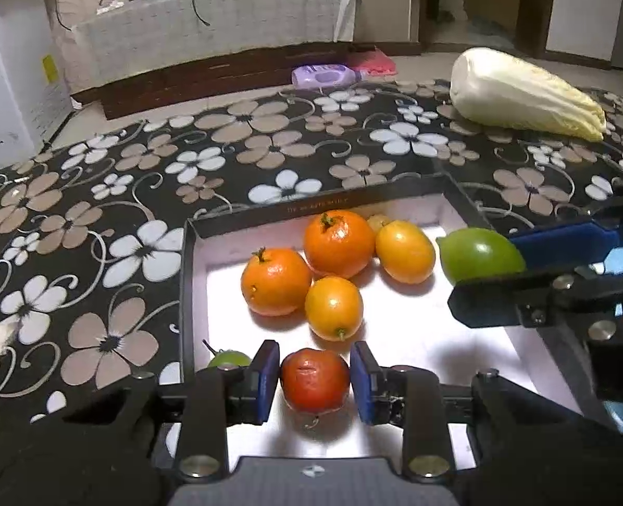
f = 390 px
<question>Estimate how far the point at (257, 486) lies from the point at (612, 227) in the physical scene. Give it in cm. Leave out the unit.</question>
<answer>14.3</answer>
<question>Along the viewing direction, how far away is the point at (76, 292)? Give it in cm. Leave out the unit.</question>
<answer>24.9</answer>
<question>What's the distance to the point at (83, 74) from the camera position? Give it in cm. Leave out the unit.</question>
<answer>168.7</answer>
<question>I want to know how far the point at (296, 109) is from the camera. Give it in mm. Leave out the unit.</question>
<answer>429</answer>
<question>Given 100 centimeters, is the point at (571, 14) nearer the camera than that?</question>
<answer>no</answer>
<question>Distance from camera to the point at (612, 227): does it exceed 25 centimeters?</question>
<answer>no</answer>
